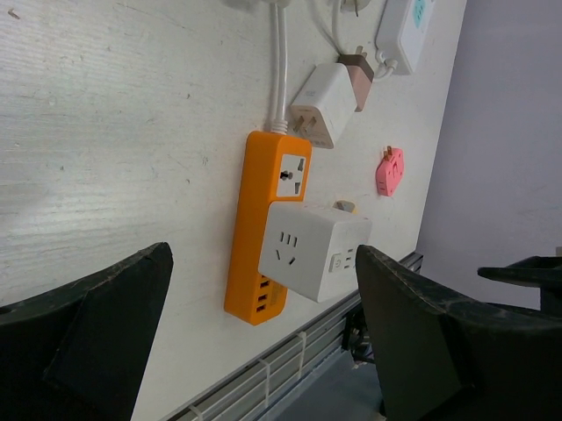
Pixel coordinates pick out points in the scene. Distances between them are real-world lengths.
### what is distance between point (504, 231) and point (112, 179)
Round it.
Close to 79 centimetres.

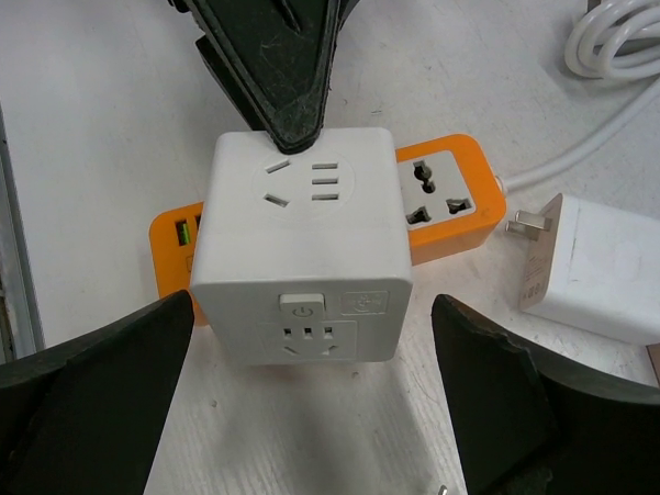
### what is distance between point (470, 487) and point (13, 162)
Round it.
Close to 28 centimetres.

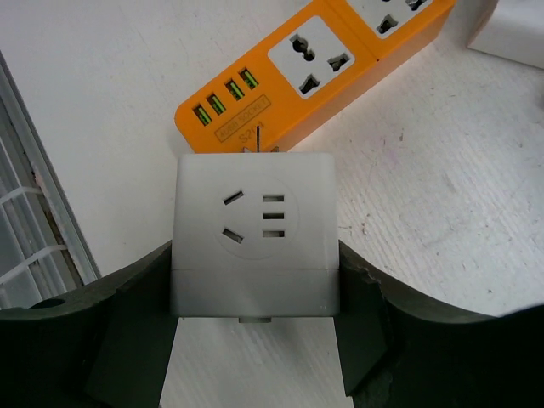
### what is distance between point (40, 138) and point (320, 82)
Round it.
Close to 19 centimetres.

